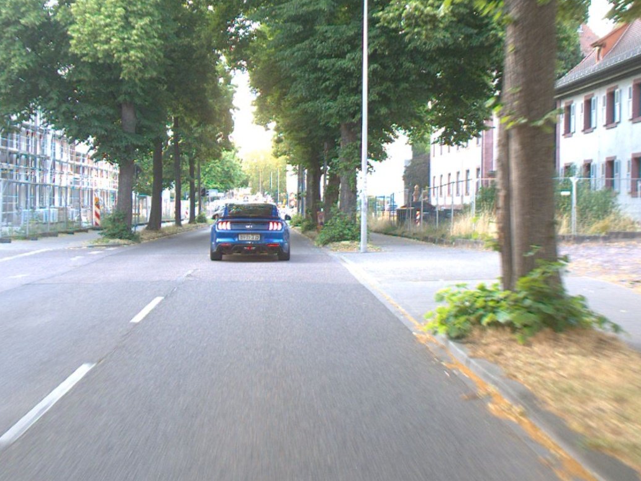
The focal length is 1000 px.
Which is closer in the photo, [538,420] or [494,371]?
[538,420]

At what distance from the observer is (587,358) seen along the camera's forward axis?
845 centimetres

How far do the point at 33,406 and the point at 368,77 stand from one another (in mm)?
27596

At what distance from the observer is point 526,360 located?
8.62 m

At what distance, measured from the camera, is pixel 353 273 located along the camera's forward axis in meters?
19.9

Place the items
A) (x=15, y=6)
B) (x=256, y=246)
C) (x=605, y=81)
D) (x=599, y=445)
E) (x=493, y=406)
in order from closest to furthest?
1. (x=599, y=445)
2. (x=493, y=406)
3. (x=256, y=246)
4. (x=15, y=6)
5. (x=605, y=81)

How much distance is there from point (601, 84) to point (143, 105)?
68.1ft

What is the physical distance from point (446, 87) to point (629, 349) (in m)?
27.8

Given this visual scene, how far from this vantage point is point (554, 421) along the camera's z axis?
6680mm

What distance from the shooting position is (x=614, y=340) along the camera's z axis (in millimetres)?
9422

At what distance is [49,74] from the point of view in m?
37.2

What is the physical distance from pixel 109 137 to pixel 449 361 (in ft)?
100

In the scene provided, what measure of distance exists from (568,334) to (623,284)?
304 inches

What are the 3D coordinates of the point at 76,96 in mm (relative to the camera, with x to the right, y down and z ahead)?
(-9553, -5380, 38800)

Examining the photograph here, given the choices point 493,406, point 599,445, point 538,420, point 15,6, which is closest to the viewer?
point 599,445

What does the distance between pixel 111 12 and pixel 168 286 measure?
17386 mm

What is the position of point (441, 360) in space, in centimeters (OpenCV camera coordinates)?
(112, 106, 934)

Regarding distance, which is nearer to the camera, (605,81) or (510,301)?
(510,301)

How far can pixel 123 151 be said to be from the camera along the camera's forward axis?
3834 centimetres

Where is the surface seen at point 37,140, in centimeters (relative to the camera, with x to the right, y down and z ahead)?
(-2103, -708, 7377)

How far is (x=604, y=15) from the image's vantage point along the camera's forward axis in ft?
53.8

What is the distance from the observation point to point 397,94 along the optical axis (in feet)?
108

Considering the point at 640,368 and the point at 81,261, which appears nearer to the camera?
the point at 640,368
